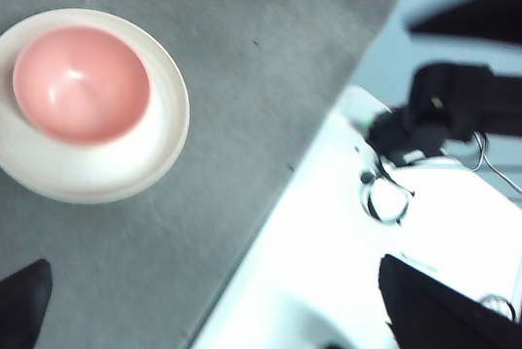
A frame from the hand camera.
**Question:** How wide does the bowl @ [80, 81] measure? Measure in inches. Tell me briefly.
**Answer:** Side to side, the width of the bowl @ [80, 81] is about 4.8 inches.

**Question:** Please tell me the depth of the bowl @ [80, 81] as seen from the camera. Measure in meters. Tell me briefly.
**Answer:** The camera sees the bowl @ [80, 81] at a depth of 0.457 meters.

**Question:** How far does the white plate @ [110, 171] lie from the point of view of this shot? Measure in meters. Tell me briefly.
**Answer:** The white plate @ [110, 171] has a depth from the camera of 0.448 meters.

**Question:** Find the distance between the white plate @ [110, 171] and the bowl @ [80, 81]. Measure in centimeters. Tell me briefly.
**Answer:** Taking depth into account, the white plate @ [110, 171] and the bowl @ [80, 81] are 9.9 centimeters apart.

